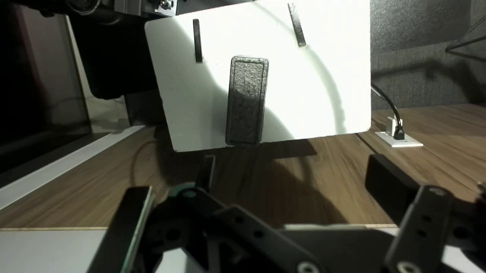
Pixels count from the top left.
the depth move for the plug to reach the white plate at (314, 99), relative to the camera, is closer
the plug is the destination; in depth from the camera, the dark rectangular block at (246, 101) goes farther
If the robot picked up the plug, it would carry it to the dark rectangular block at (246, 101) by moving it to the left in the frame.
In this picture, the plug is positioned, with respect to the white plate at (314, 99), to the right.
